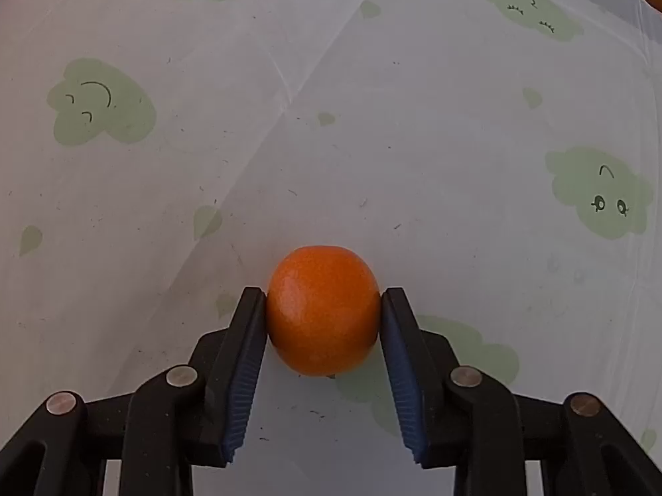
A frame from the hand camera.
How wide does the smooth round orange at (322, 312) measure?
A) 22 mm
B) 33 mm
C) 49 mm
D) 14 mm
B)
Depth estimate for the smooth round orange at (322, 312), please.
A) 107 mm
B) 331 mm
C) 227 mm
D) 156 mm
A)
